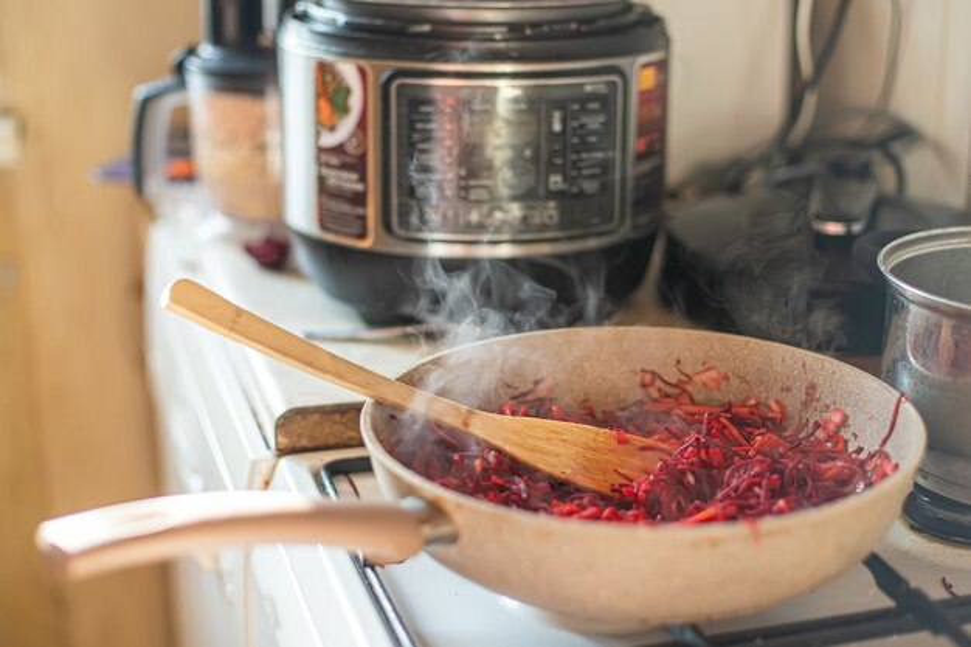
Need depth of the pan handle located at (225, 528) from the camera.
(A) 0.9 m
(B) 0.3 m
(C) 1.8 m
(D) 0.5 m
A
Need depth of the frying pan located at (559, 545) from the camera.
(A) 0.5 m
(B) 1.9 m
(C) 1.0 m
(D) 3.7 m
C
Need depth of the multicooker control panel from the camera.
(A) 0.8 m
(B) 2.4 m
(C) 1.3 m
C
Need depth of the wooden spoon from the camera.
(A) 1.8 m
(B) 1.1 m
(C) 0.7 m
(D) 2.8 m
B
Need depth of the point at (583, 44) from the camera.
(A) 2.7 m
(B) 1.3 m
(C) 11.4 m
(D) 5.6 m
B
Need depth of the point at (486, 157) from the camera.
(A) 2.2 m
(B) 3.8 m
(C) 1.3 m
C
